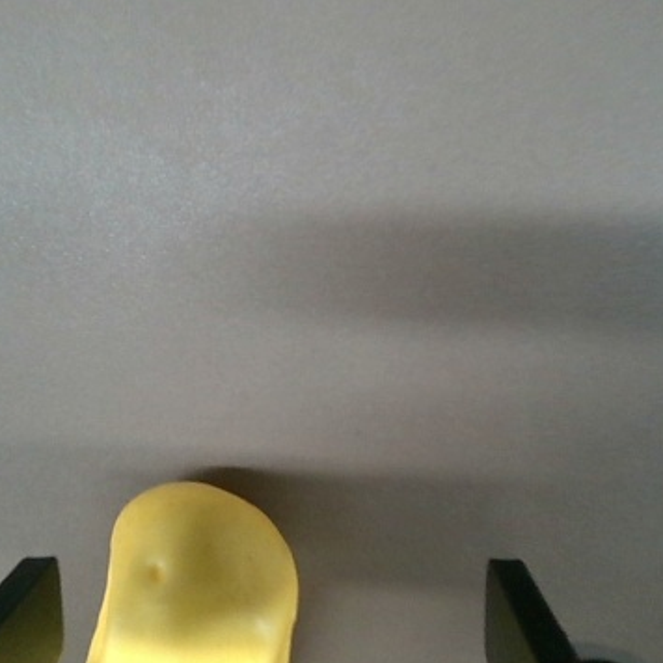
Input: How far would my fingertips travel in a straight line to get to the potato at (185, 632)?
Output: Close to 23 millimeters.
